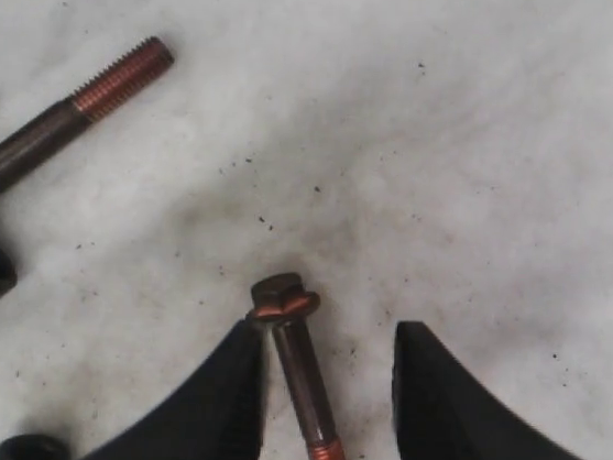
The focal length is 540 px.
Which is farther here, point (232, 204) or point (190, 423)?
point (232, 204)

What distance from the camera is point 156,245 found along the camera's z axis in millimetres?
152

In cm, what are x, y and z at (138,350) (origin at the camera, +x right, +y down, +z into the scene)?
(-4.6, 3.3, 15.4)

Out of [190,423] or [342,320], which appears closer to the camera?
[190,423]

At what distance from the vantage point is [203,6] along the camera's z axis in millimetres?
147

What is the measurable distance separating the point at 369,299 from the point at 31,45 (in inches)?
4.52

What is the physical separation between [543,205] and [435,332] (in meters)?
0.078

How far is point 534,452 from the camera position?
69 millimetres

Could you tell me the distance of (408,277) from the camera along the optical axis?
16.0 centimetres

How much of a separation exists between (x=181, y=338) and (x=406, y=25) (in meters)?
0.109

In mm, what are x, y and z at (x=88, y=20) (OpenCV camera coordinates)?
(-58, -56, 145)

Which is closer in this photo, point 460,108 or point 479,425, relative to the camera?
point 479,425

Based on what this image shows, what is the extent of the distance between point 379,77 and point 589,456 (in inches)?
4.43

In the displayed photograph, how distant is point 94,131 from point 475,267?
0.377 ft

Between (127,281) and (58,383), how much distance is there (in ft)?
0.108

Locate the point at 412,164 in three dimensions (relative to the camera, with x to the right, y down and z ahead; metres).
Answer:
(0.031, -0.019, 0.157)

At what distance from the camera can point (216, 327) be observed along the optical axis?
0.156 meters

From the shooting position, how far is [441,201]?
0.159m

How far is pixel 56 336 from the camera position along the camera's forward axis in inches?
5.96

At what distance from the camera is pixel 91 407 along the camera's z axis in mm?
154

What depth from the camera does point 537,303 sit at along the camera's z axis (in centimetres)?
16.5
